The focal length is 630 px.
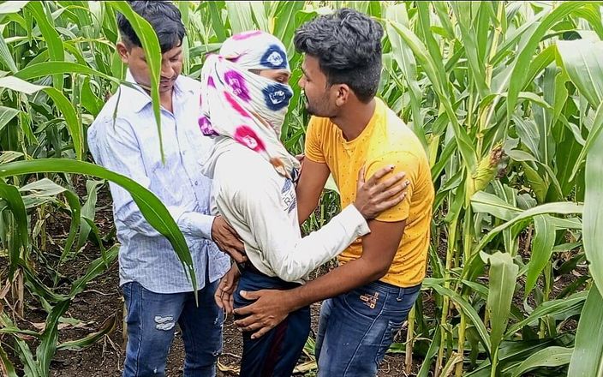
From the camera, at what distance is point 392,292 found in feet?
4.27

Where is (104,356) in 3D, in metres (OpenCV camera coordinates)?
(-0.65, 0.55, 2.08)

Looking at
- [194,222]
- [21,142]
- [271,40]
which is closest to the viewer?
[271,40]

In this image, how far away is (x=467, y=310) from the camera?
1.51 metres

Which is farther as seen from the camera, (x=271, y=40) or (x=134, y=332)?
(x=134, y=332)

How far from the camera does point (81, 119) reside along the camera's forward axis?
1904 mm

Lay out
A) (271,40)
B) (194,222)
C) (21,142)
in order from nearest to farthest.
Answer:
(271,40)
(194,222)
(21,142)

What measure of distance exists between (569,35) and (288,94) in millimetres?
746

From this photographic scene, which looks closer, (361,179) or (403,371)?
(361,179)

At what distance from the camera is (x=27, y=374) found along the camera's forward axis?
176 cm

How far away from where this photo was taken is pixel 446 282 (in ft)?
5.31

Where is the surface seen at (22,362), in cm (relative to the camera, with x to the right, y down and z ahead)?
(-80, 50, 180)

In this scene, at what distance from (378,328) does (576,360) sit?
16.4 inches

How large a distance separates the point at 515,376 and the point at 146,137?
100 centimetres

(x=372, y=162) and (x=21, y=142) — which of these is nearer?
(x=372, y=162)

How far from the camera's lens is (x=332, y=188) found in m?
1.62

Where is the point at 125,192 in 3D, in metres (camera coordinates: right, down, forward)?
(-0.38, 0.01, 1.37)

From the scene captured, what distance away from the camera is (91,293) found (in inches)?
95.7

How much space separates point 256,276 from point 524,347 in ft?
2.64

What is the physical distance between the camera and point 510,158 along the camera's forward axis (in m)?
1.64

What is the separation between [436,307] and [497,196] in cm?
61

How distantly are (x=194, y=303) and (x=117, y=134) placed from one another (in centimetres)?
49

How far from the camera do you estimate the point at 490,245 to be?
72.5 inches
